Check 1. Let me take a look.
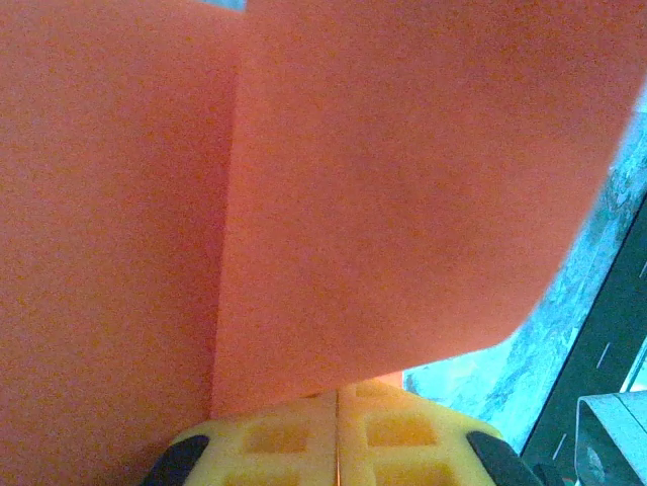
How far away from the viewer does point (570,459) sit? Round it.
31 centimeters.
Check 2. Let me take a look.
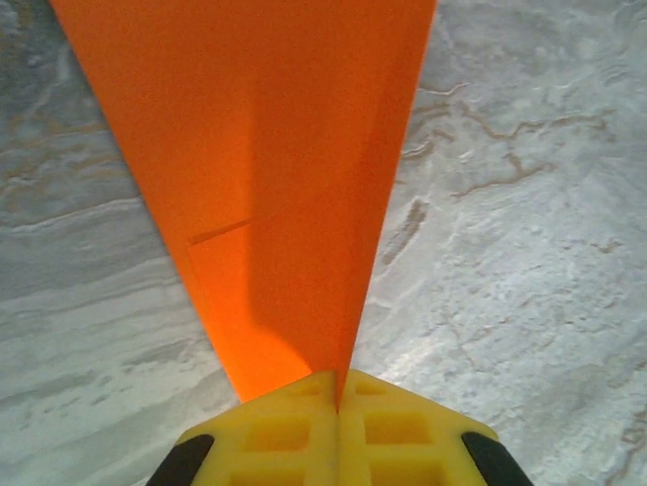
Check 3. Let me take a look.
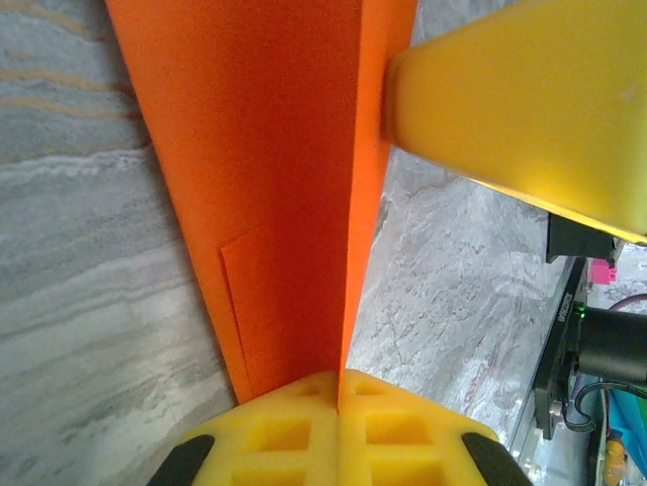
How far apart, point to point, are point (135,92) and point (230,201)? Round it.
2 centimeters.
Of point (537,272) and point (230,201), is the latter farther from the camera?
No.
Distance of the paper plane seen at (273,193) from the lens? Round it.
7 centimeters.
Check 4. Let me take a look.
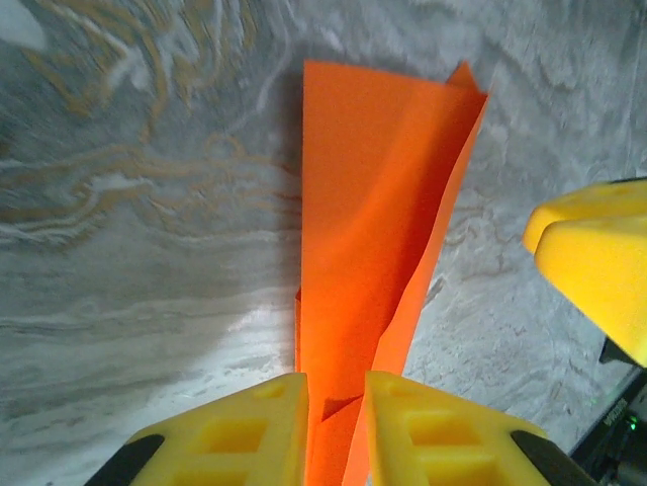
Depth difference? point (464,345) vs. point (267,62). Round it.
8 centimeters.
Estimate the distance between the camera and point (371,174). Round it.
12 centimeters.
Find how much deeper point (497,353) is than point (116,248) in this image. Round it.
12 centimeters.
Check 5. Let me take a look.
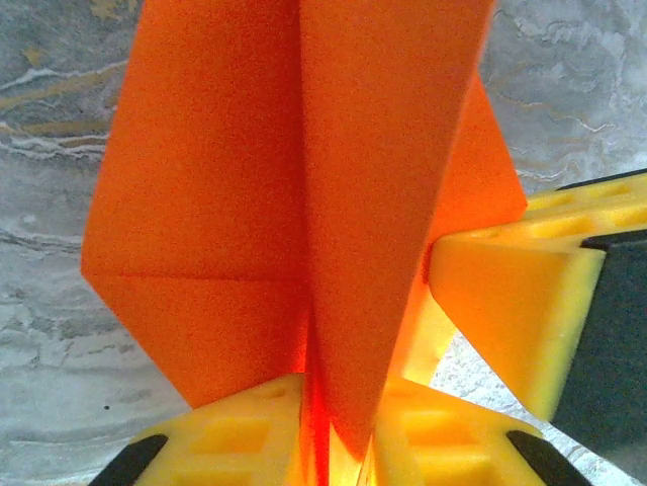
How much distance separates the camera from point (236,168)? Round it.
8 centimeters.
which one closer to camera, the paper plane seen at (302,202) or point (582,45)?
The paper plane seen at (302,202).
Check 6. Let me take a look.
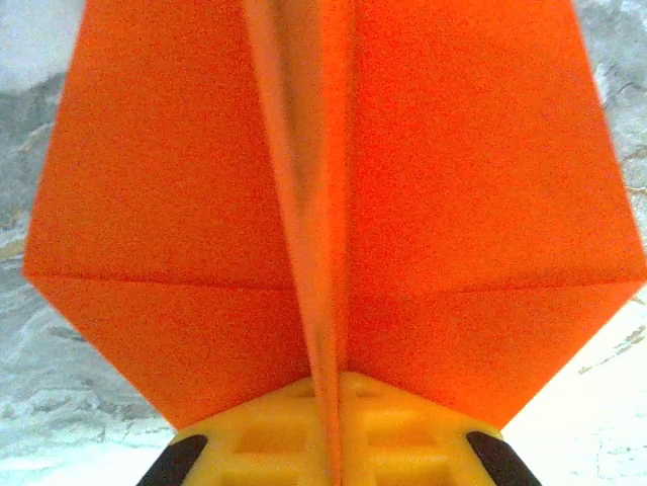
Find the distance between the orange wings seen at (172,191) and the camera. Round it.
7 centimeters.
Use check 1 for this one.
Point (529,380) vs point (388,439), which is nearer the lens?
Point (388,439).
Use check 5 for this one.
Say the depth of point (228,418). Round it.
7 centimeters.
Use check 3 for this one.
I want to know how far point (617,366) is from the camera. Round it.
33 centimeters.
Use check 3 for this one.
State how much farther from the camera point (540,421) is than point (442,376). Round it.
16 centimeters.
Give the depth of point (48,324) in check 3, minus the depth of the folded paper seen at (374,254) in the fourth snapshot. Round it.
-8 centimeters.
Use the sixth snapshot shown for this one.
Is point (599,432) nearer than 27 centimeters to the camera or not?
Yes.
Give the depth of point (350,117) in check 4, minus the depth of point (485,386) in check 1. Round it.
-7 centimeters.
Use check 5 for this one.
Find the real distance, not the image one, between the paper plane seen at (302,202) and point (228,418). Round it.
5 centimeters.
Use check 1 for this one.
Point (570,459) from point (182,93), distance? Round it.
38 centimeters.
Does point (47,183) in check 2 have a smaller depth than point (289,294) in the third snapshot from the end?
Yes.
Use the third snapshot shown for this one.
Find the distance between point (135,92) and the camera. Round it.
6 centimeters.
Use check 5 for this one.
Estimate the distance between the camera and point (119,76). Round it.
7 centimeters.
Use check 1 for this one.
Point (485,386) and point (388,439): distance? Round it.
14 centimeters.
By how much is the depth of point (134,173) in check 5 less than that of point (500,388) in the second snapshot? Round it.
5 centimeters.
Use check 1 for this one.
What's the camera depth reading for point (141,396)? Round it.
6 centimeters.
